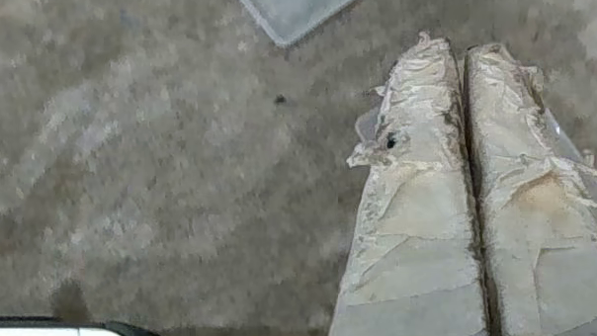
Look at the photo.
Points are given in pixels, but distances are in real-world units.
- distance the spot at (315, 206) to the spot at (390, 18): 248 mm
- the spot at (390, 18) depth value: 765 mm
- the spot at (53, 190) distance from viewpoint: 791 mm
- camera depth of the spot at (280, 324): 689 mm
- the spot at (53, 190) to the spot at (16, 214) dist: 48 mm
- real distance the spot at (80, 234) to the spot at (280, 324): 251 mm
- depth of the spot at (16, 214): 791 mm
